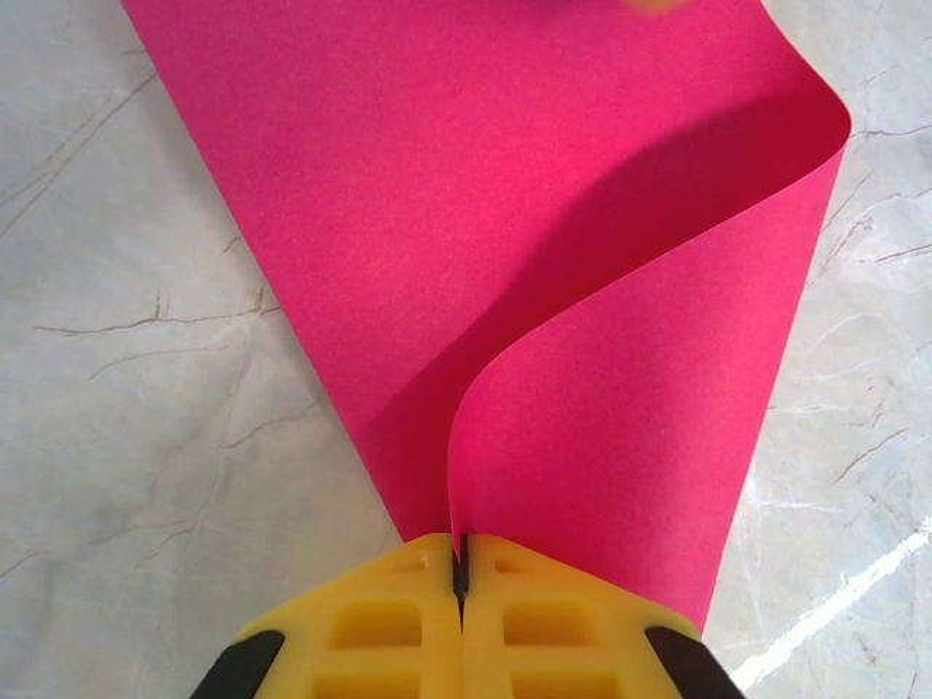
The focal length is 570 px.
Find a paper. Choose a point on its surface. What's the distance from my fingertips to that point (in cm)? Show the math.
Where the fingertips would meet: at (462, 567), depth ≈ 9.3 cm
Paper: at (529, 219), depth ≈ 8.9 cm
Ahead = object depth - fingertip depth = 8.9 - 9.3 = -0.4 cm
Right of the fingertips ≈ 1.0 cm
Down from the fingertips ≈ -5.6 cm
Total distance = √(ahead² + right² + down²) = √((-0.4)² + 1.0² + (-5.6)²) = 5.7 cm
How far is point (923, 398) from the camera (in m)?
0.113
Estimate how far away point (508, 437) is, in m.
0.089
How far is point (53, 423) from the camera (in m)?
0.083
